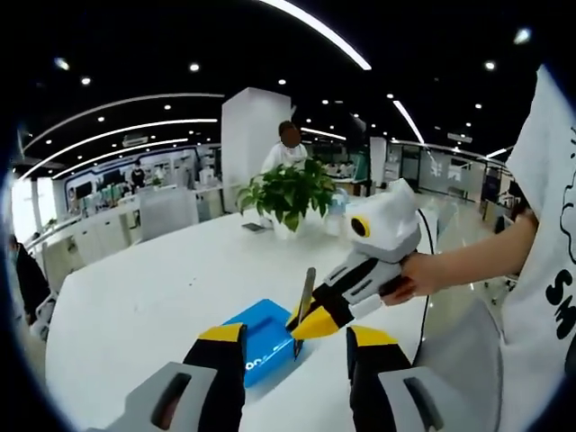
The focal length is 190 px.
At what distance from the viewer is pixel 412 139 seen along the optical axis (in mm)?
4344

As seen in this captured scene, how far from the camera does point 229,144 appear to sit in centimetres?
293.0

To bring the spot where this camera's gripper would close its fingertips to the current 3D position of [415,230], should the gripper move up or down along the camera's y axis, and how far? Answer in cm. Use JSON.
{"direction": "up", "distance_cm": 6.1}

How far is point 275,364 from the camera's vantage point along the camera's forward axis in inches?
11.08

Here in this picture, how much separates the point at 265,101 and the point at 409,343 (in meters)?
3.335

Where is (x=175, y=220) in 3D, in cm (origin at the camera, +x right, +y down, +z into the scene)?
(-107.9, -11.5, 142.0)

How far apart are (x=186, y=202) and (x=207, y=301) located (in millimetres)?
1403

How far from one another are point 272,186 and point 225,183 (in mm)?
2982

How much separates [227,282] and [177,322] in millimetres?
201

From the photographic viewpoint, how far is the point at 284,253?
69.6 cm

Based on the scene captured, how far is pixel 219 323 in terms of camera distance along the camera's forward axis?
0.375 meters

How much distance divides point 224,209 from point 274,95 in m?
2.420

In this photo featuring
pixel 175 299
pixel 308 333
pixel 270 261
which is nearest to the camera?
pixel 308 333

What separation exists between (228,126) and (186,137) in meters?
2.311

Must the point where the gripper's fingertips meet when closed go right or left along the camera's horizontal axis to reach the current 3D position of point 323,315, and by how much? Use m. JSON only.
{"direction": "right", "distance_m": 0.021}

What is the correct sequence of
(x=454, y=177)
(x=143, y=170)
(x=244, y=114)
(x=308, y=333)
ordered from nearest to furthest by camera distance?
1. (x=308, y=333)
2. (x=244, y=114)
3. (x=143, y=170)
4. (x=454, y=177)

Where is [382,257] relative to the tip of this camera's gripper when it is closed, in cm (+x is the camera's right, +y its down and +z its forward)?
(8.7, -3.2, 7.3)

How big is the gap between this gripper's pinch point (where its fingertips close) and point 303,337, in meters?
0.078

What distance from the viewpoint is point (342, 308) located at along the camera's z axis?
0.561ft

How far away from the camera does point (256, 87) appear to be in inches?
99.68

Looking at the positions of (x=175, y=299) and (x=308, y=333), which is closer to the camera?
(x=308, y=333)

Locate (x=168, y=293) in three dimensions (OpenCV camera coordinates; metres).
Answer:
(-0.385, 0.180, 0.447)

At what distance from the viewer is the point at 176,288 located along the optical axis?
474mm

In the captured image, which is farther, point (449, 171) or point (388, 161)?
point (388, 161)

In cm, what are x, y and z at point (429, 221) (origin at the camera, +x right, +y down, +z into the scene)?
(87.1, -7.5, 104.4)

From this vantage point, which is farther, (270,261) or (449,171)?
(449,171)

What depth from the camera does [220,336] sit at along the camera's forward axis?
3.33 inches
